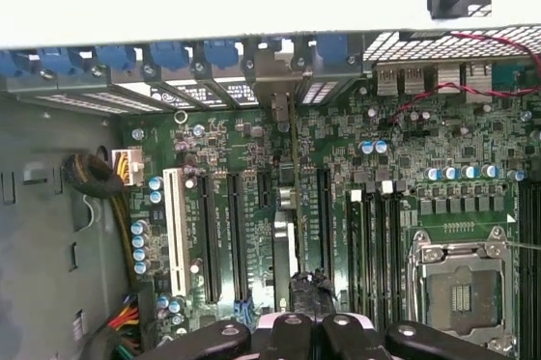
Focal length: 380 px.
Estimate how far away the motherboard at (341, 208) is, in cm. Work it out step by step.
Physical span ≈ 27.5 cm
Edge pixels: (130, 204), (519, 213)
Apparent span = sqrt((519 - 130)^2 + (213 - 204)^2) = 389 px
Distance from the camera = focal length * physical span / apparent span = 380 * 27.5 / 389 = 26.9 cm
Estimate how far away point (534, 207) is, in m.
0.269
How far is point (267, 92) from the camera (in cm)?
18.7
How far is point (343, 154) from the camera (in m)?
0.265
